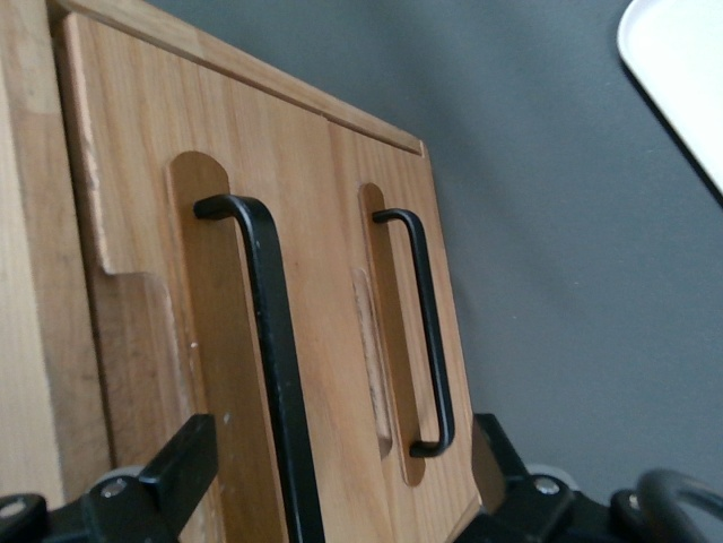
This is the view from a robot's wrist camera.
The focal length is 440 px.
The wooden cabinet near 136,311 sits 6 inches from the camera.
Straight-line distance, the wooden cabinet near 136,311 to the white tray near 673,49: 15 inches.
